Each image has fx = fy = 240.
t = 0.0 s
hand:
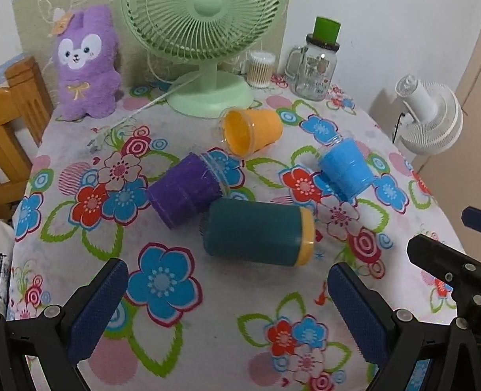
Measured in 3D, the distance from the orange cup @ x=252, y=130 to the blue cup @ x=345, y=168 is 137 millimeters.
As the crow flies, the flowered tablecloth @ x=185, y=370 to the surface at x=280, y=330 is 106 millimeters.
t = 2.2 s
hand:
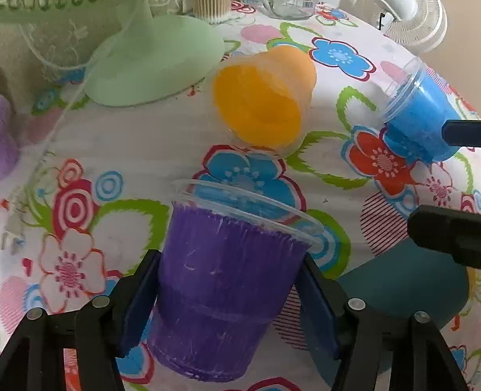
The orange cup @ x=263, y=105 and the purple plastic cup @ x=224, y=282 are 133 millimeters apart.
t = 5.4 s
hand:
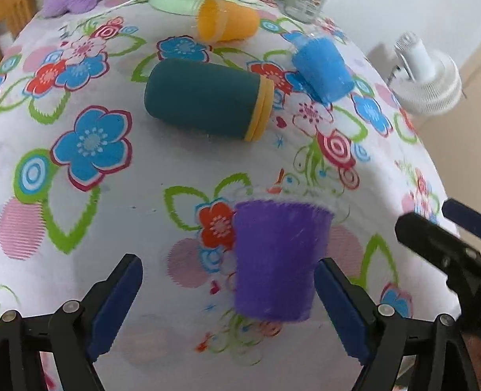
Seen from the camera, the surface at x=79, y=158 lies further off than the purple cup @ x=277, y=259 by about 46 millimeters.
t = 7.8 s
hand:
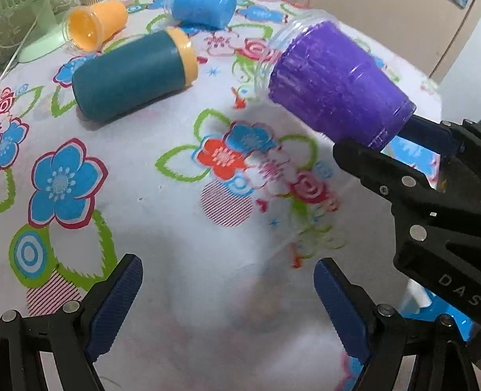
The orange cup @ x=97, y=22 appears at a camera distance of 204 millimeters.
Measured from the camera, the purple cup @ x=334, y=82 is 106 millimeters away.
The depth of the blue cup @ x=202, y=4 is 239 millimeters.
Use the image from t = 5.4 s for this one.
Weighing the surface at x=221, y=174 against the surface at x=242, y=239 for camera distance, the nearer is the surface at x=242, y=239.
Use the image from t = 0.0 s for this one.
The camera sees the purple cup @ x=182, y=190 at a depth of 250 millimeters.
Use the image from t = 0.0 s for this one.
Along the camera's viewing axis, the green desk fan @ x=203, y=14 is 232 millimeters out.
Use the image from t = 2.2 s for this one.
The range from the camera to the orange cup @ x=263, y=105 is 170 millimeters.
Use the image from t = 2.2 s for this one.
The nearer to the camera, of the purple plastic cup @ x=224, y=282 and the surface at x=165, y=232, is the purple plastic cup @ x=224, y=282.
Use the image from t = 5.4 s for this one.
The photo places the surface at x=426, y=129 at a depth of 1017 millimeters.
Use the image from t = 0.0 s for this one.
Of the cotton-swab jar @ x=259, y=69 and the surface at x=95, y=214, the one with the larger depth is the cotton-swab jar @ x=259, y=69.
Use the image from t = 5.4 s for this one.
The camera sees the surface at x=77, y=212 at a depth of 166 millimeters.
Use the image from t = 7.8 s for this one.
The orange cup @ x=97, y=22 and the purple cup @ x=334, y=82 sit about 290 millimeters from each other.
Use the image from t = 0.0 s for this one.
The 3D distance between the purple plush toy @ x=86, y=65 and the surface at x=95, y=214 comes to 268 millimeters.
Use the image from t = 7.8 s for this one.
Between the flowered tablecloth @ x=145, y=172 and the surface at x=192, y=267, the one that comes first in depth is the surface at x=192, y=267.
